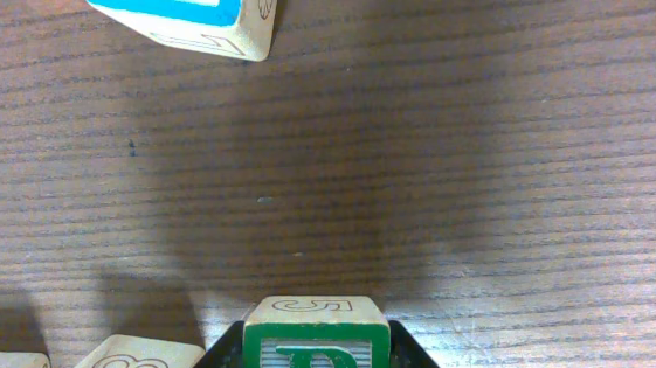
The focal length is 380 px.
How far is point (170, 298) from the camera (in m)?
0.110
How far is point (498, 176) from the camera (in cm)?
9.7
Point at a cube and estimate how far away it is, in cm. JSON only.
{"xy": [315, 337], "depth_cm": 7.4}
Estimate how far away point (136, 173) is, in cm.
10.4
